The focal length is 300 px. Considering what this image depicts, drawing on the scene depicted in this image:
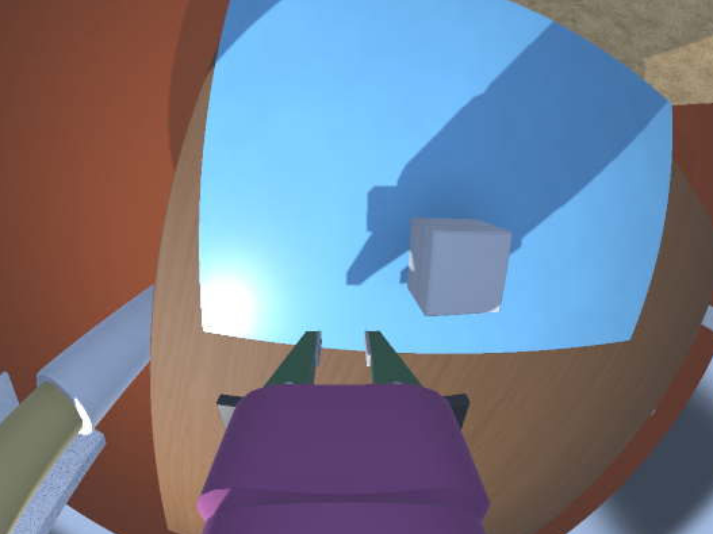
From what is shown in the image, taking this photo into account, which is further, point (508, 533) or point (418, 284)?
point (508, 533)

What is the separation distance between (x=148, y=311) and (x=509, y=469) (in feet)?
1.748

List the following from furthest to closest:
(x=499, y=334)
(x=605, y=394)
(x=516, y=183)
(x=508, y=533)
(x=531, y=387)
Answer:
(x=508, y=533), (x=605, y=394), (x=531, y=387), (x=499, y=334), (x=516, y=183)

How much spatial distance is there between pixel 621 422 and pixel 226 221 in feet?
1.900

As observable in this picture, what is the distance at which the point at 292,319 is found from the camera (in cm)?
19.5

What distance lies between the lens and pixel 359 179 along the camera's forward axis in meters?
0.171

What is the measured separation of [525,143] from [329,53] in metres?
0.139

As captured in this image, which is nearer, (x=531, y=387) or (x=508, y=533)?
(x=531, y=387)

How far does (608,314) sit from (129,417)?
1797mm

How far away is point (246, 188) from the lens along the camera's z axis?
167 millimetres

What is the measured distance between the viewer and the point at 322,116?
0.158m

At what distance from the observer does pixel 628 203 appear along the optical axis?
19.0 cm

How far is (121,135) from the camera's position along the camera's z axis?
73.9cm

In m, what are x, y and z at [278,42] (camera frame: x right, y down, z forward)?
(-0.046, -0.133, 0.141)

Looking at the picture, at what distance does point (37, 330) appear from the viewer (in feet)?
3.056

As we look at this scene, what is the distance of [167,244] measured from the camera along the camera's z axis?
0.175 m

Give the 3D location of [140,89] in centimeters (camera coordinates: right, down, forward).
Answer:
(-71.9, -58.0, 69.9)
